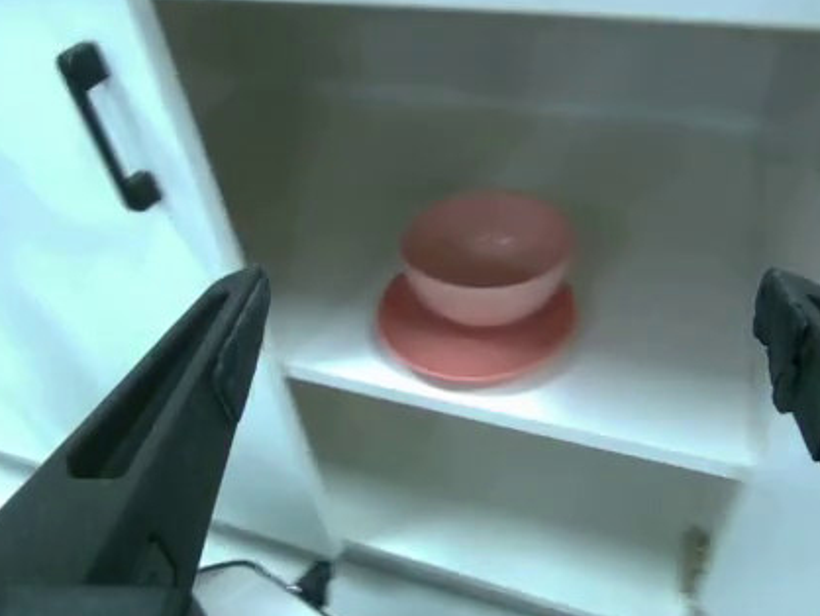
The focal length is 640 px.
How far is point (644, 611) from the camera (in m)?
0.62
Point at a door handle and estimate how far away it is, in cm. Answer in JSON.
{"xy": [79, 63], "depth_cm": 34.0}
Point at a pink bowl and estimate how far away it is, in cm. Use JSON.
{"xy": [485, 244], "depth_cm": 55.3}
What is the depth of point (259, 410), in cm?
54.6
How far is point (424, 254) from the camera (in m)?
0.53
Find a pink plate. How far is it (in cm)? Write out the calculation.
Location: (450, 352)
Endpoints: (379, 326), (567, 337)
Size in pixels = sqrt((567 - 379)**2 + (337 - 326)**2) = 188 px
Physical size ~ 15.1 cm
Depth = focal length * physical size / size in pixels = 640 * 15.1 / 188 = 51.4 cm
